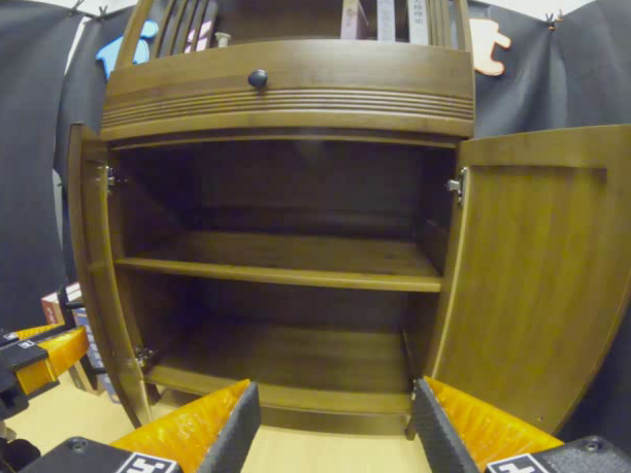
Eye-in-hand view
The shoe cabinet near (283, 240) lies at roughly 22.4 inches from the camera.
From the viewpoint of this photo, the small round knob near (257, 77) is 12.5 inches away.
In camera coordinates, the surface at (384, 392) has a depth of 18.4 inches.
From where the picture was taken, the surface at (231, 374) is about 20.1 inches away.
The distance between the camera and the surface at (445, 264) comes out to 14.0 inches.
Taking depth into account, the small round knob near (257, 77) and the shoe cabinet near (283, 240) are 12.8 inches apart.
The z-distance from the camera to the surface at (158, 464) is 2.5 inches.
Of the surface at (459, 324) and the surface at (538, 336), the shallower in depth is the surface at (538, 336).
